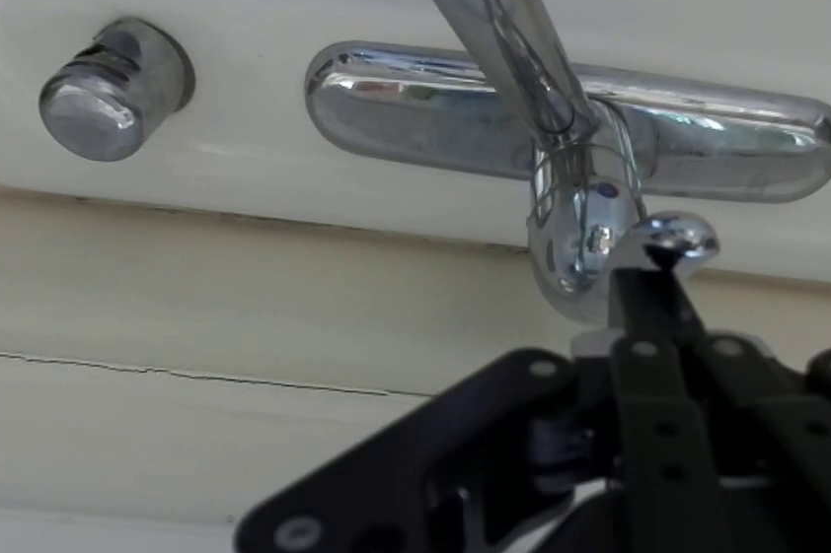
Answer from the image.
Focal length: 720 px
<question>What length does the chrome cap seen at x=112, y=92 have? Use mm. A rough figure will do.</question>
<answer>68</answer>
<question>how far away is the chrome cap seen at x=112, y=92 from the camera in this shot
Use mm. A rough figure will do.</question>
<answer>295</answer>
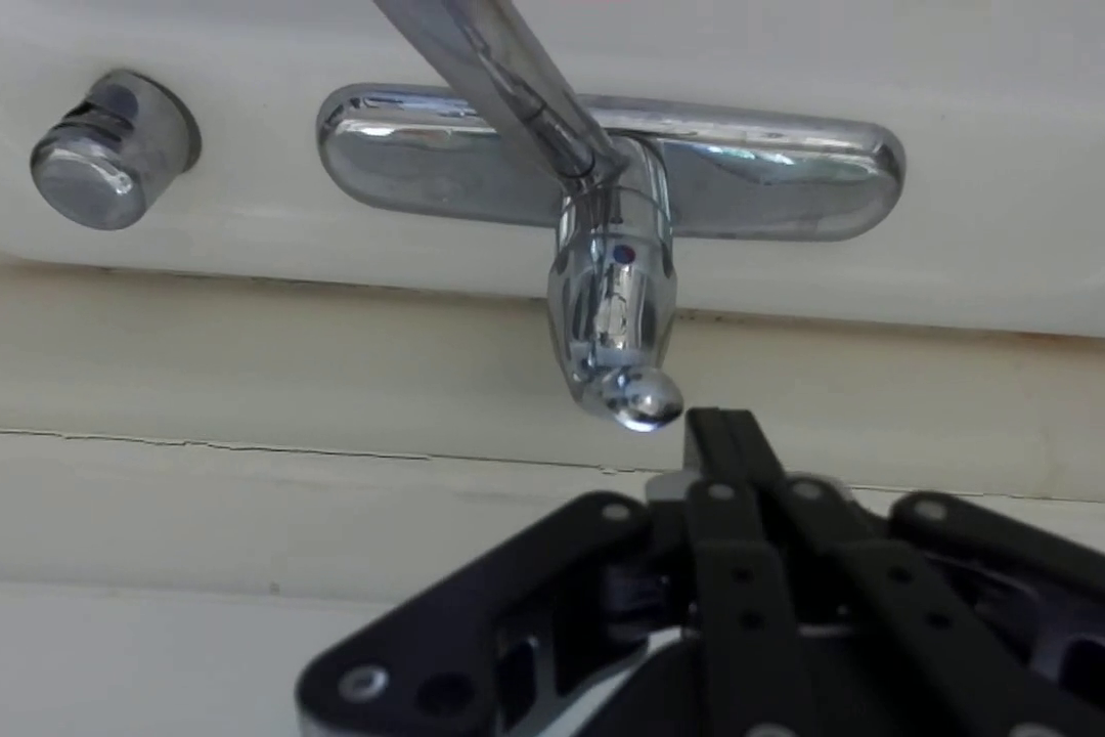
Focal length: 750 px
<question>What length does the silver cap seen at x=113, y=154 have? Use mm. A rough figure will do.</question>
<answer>68</answer>
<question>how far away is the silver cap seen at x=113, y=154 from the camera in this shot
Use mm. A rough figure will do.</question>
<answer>289</answer>
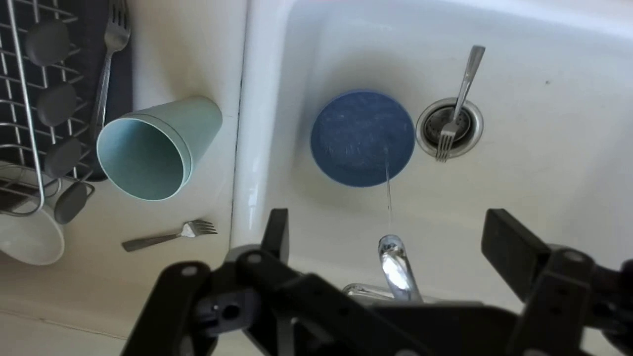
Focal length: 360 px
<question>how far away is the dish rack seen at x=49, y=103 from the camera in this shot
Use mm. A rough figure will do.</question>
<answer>390</answer>
